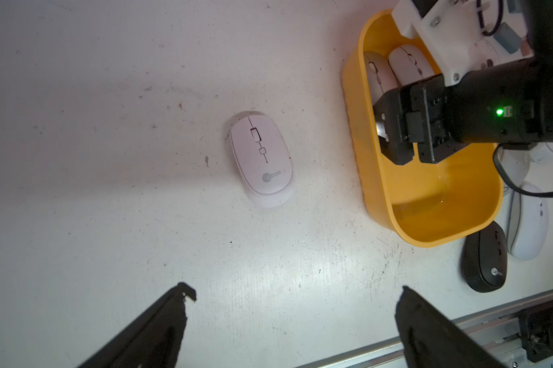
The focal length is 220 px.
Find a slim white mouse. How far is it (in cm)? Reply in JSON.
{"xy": [260, 148], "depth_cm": 23.6}
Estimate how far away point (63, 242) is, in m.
0.213
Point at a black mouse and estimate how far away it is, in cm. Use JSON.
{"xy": [483, 264], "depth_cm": 30.4}
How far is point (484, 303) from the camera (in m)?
0.330
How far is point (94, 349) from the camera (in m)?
0.214
